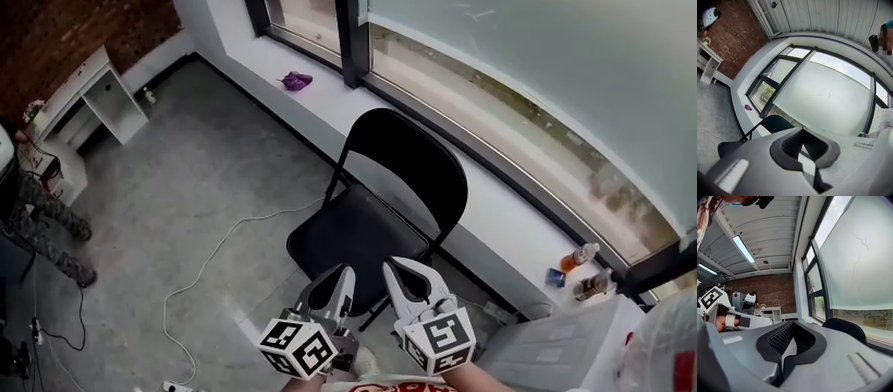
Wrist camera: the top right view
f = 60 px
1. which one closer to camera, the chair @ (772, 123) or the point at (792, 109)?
The chair @ (772, 123).
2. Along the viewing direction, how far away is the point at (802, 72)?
1.147 m.
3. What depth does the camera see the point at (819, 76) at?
0.996 m.
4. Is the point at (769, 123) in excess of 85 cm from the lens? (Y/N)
N.
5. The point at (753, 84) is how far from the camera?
1.415 m.
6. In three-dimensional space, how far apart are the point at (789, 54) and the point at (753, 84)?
1.382 m.
